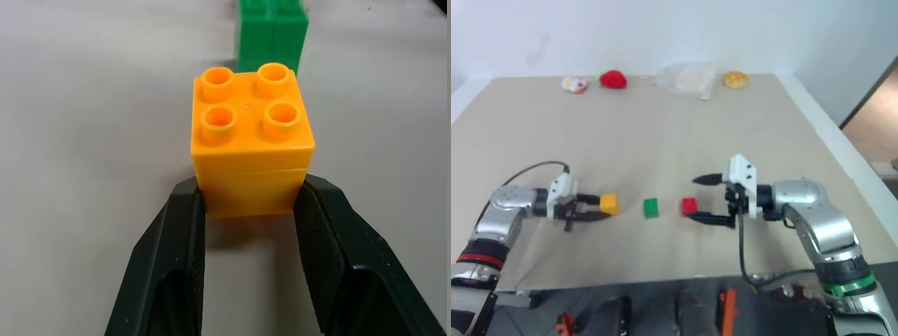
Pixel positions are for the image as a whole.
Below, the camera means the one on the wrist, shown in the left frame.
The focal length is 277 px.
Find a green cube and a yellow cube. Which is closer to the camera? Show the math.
Green cube: at (271, 32), depth ≈ 12.7 cm
Yellow cube: at (251, 140), depth ≈ 7.6 cm
Comparison: 7.6 < 12.7
Answer: yellow cube
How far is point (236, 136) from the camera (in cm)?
7.7
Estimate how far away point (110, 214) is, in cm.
10.4
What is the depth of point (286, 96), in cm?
8.4
